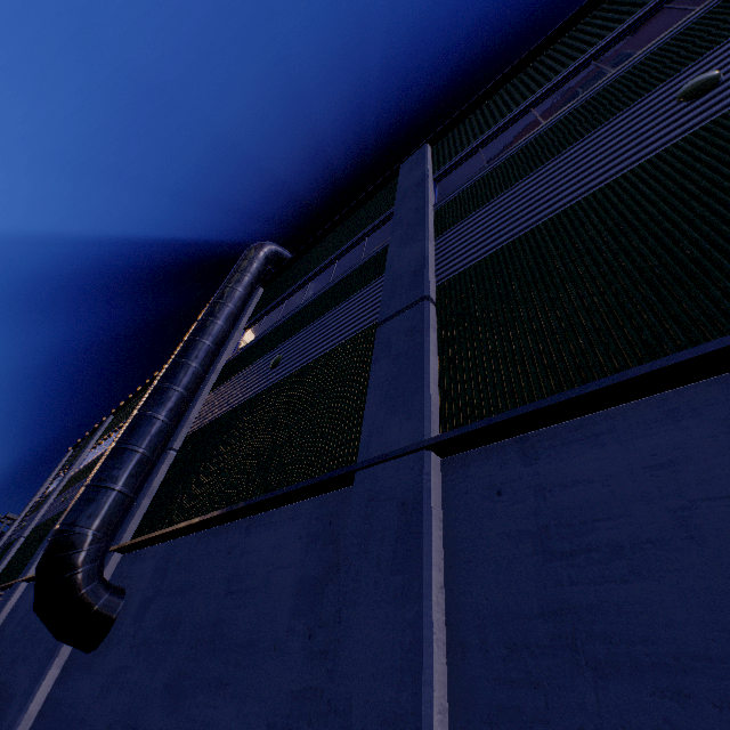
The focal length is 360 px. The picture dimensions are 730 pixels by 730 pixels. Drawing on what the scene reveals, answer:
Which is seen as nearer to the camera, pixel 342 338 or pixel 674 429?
pixel 674 429

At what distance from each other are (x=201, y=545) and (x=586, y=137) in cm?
847

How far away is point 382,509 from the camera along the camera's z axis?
3.43 metres

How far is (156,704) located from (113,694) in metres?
1.35

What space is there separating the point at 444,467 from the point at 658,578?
5.65 ft

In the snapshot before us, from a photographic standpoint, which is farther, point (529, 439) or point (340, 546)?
point (340, 546)

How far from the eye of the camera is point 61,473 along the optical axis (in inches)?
973

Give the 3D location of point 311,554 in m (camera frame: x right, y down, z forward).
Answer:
(-0.58, 2.09, 4.01)

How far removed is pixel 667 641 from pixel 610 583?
13.1 inches

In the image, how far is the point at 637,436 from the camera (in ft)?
8.37

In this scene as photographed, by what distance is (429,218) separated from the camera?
709 centimetres

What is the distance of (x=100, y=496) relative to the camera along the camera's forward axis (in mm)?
6816

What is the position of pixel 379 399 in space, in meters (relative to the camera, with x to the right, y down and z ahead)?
(0.18, 0.43, 4.51)

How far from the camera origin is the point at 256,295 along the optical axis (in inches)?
561

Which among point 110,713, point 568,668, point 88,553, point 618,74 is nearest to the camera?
point 568,668

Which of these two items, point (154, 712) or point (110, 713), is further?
point (110, 713)

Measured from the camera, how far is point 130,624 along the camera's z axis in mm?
5816

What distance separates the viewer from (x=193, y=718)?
3764 millimetres

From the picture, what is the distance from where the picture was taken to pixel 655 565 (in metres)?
2.10

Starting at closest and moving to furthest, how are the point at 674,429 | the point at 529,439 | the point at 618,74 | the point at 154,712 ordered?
the point at 674,429, the point at 529,439, the point at 154,712, the point at 618,74

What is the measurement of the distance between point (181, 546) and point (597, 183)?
819 cm

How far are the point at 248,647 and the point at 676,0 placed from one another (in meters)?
11.4

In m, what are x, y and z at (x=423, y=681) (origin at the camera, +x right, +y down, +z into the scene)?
(0.38, 2.04, 2.35)
